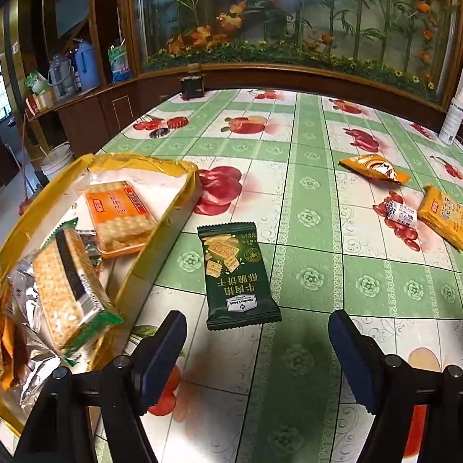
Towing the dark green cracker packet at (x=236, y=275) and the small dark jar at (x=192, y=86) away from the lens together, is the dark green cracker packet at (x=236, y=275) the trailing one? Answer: Yes.
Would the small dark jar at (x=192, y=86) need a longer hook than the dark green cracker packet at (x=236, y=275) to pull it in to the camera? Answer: Yes.
